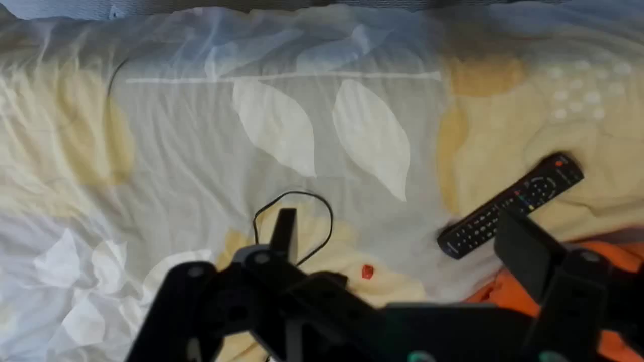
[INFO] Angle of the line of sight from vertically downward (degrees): 25
